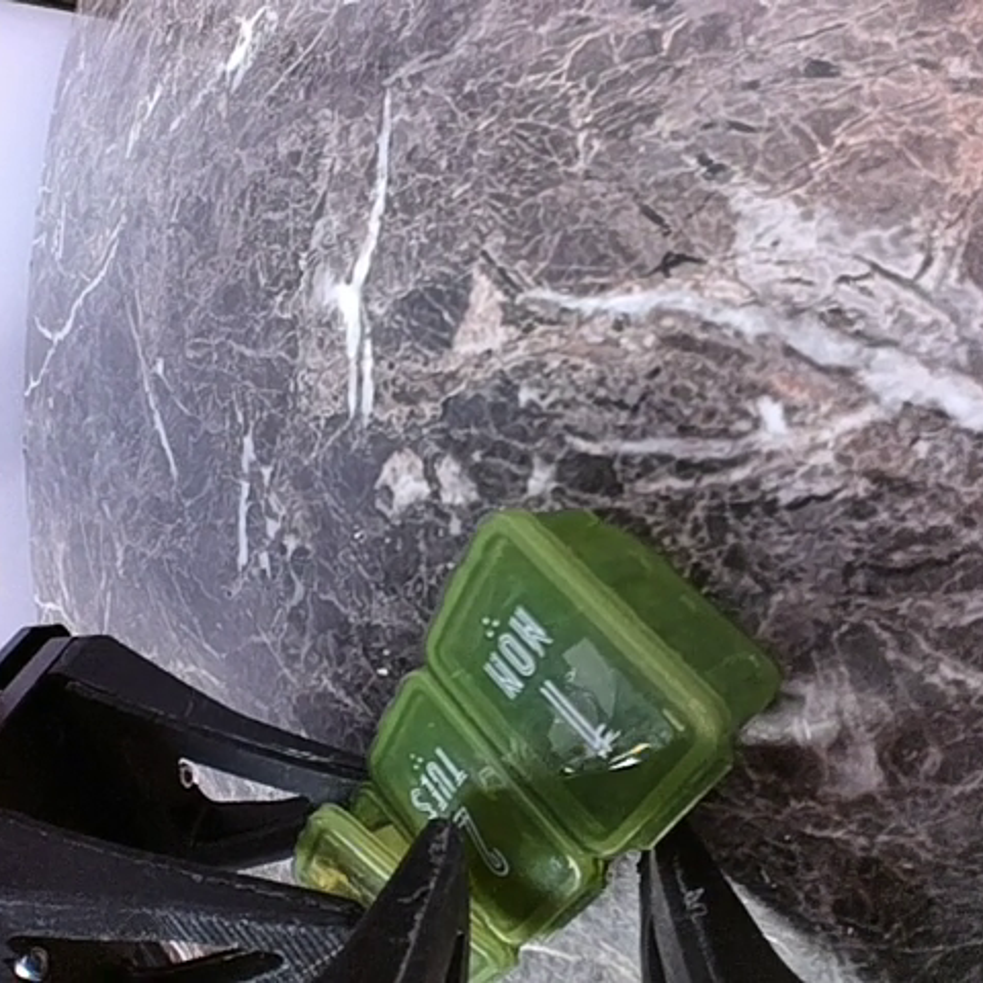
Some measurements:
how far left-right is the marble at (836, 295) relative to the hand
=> Around 3.4 centimeters to the right.
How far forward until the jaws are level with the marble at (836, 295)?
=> Roughly 2.0 centimeters ahead of the tips.
